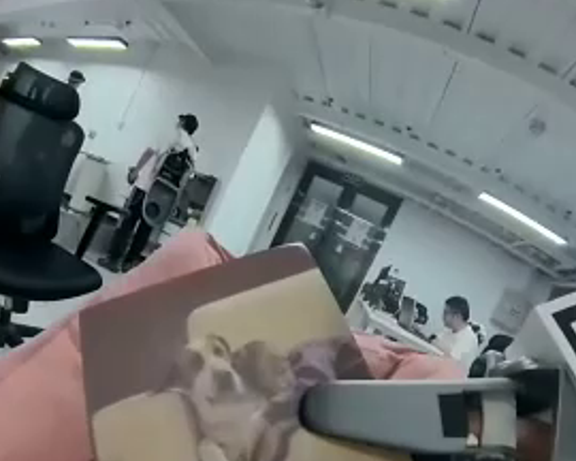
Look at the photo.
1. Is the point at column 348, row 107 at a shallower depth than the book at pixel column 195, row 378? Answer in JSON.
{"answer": false}
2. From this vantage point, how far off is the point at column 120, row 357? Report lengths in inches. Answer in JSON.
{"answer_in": 5.8}
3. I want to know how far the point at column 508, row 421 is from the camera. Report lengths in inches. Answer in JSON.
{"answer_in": 4.9}
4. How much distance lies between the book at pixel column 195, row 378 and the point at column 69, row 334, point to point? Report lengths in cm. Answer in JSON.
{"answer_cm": 39.2}
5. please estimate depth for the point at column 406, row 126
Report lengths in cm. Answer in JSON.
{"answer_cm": 411.4}
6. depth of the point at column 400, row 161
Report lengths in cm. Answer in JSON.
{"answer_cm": 406.1}
